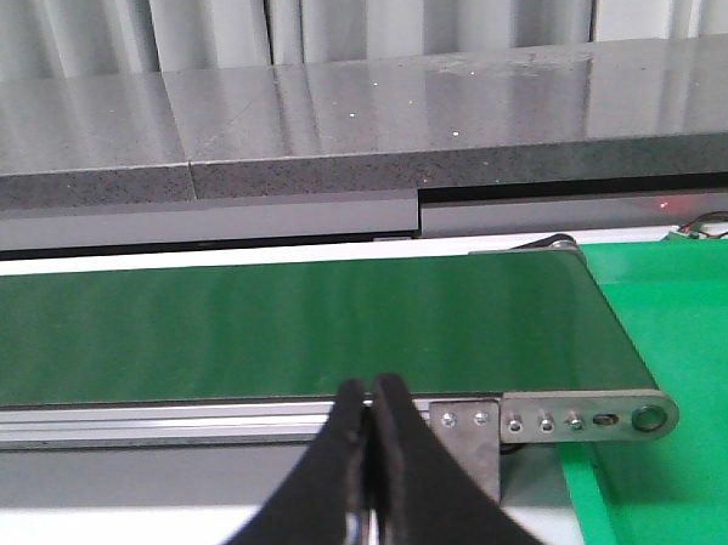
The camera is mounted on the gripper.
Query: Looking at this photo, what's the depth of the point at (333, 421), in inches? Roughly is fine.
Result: about 4 inches
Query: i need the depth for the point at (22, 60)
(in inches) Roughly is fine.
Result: about 46 inches
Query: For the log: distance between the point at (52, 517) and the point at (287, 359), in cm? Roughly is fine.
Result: about 15 centimeters
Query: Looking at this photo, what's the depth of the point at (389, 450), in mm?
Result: about 87 millimeters
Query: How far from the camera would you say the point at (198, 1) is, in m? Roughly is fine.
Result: about 1.11 meters
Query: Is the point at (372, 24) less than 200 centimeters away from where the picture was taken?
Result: yep
